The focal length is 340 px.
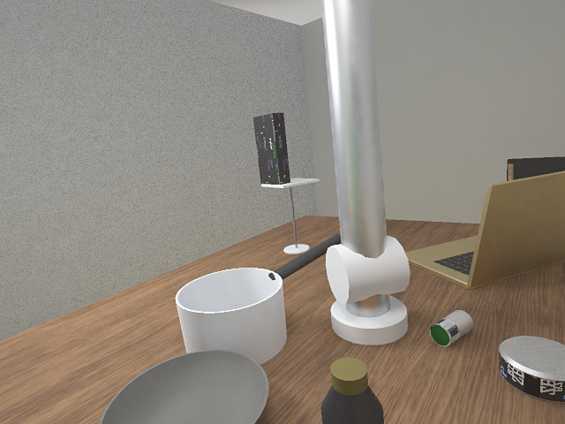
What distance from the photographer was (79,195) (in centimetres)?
256.9

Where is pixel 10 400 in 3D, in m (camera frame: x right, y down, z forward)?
(-0.382, 0.264, 0.483)

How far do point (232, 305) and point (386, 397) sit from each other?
32.0 cm

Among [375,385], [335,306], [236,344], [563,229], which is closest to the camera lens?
[375,385]

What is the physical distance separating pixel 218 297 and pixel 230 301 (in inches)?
1.01

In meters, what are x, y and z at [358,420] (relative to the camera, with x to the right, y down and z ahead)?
(0.060, 0.162, 0.269)

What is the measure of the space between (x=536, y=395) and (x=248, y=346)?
0.348 metres

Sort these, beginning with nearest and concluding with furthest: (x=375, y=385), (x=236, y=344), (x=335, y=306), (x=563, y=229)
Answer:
(x=375, y=385), (x=236, y=344), (x=335, y=306), (x=563, y=229)

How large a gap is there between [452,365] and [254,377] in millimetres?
263

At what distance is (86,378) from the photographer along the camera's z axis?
1.689ft

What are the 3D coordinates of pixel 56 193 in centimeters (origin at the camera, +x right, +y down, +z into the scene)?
(-161.2, -13.6, 246.4)

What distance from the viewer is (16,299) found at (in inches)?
91.53

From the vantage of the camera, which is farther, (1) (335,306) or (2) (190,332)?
(1) (335,306)

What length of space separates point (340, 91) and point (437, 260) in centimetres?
50.4

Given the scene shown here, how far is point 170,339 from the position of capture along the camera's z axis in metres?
0.599

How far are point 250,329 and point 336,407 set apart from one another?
0.747 feet

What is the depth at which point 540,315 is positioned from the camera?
1.808 ft

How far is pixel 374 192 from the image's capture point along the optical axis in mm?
501

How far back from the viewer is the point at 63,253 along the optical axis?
251.4 centimetres

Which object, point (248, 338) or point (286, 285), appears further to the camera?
point (286, 285)

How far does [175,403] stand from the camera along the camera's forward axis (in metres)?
0.437

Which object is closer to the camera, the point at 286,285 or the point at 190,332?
the point at 190,332

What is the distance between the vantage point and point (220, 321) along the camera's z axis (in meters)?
0.475
